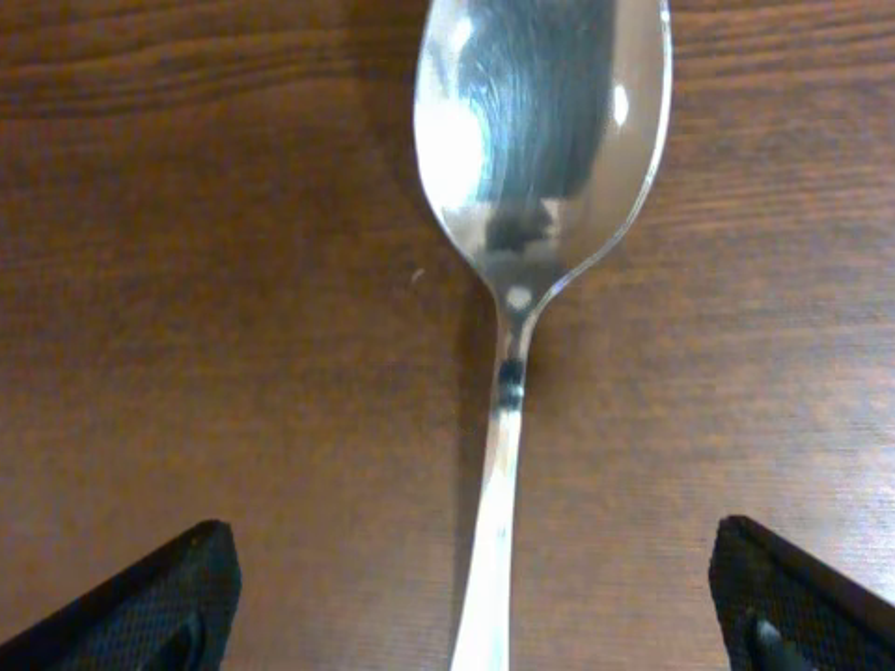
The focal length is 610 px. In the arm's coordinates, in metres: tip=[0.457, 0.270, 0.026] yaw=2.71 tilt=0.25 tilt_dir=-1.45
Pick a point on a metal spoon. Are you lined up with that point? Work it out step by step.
Metal spoon: pixel (545, 71)
Spot straight below the gripper: (496, 461)
Error right in the picture ≈ 0.009 m
Error up in the picture ≈ 0.074 m
Picture right, in the arm's axes = (cos(yaw), sin(yaw)) = (cos(2.71), sin(2.71)) = (-0.908, 0.418)
Picture up, in the arm's axes = (-sin(yaw), cos(yaw)) = (-0.418, -0.908)
Move = error right × picture right + error up × picture up = 0.009 × (-0.908, 0.418) + 0.074 × (-0.418, -0.908) = (-0.039, -0.063) m
Goal = tip + move = (0.457, 0.270) + (-0.039, -0.063) = (0.418, 0.207) m
Length of the move = √((-0.039)² + (-0.063)²) = 0.074 m
Lined up (within 0.02 m)? 0.074 ≥ 0.02, so no
